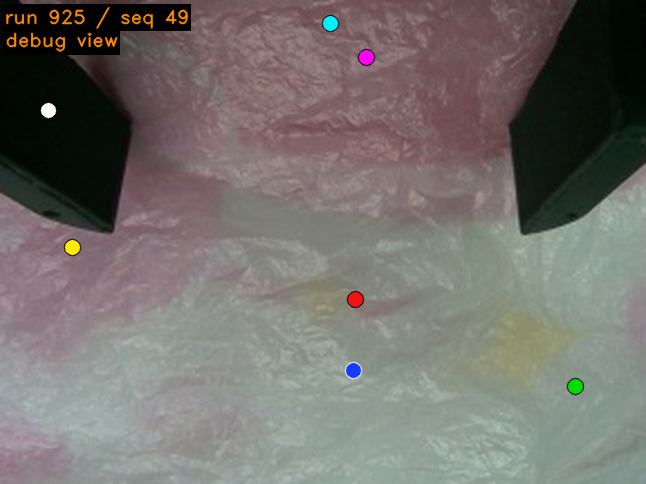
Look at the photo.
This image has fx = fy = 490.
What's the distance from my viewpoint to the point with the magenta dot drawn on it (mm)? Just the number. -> 94
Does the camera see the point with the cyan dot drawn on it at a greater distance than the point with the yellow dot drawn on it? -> nope
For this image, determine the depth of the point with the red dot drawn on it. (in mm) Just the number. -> 123
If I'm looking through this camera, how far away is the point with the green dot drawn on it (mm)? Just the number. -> 132
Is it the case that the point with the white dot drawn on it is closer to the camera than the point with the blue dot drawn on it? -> yep
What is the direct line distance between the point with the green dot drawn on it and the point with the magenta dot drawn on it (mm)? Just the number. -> 106
